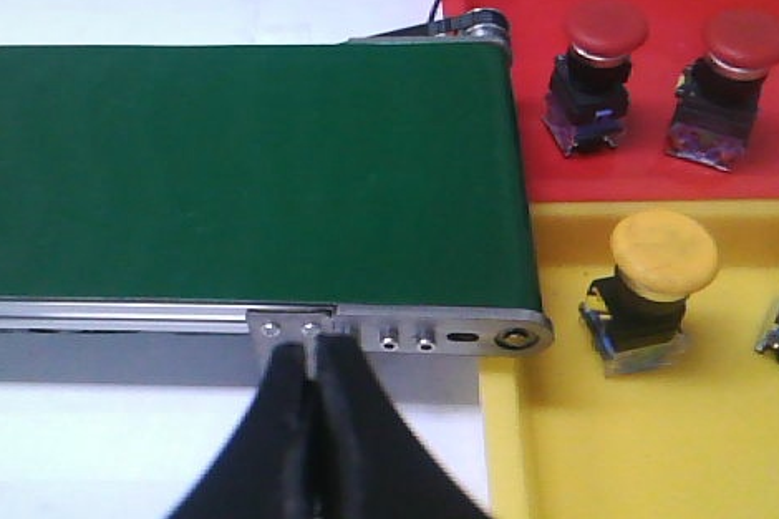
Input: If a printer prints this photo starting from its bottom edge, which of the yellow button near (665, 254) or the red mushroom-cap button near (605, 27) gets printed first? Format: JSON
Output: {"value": "the yellow button"}
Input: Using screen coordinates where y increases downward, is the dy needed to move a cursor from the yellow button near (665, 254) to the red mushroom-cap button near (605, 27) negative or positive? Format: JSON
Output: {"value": "negative"}
